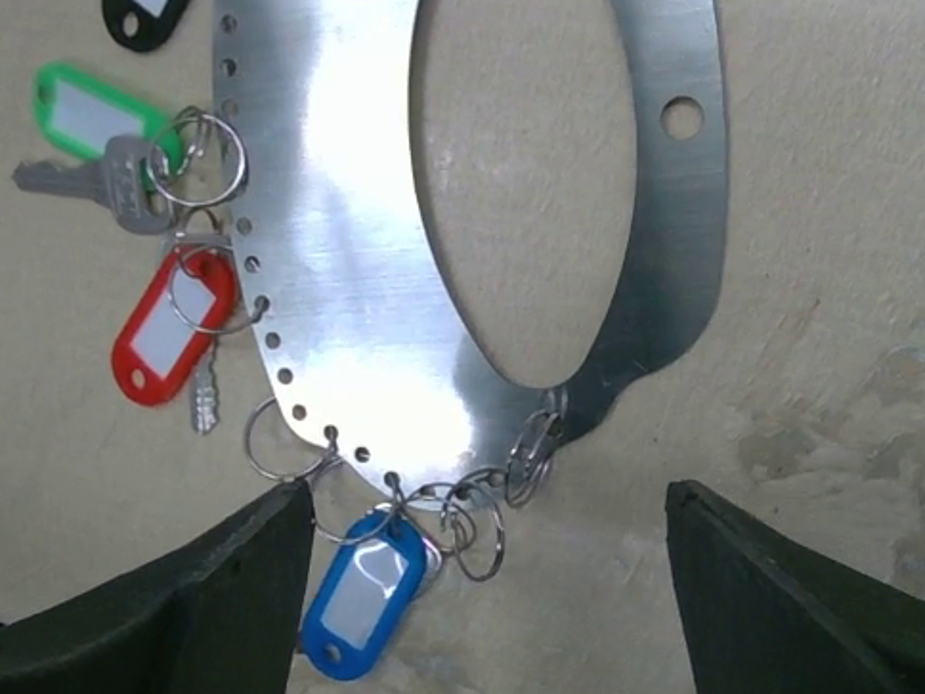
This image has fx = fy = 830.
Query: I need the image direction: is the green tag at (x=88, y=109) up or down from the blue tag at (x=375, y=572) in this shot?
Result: up
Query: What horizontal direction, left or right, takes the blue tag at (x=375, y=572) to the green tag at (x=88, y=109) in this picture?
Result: left
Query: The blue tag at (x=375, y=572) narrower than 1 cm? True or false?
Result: false
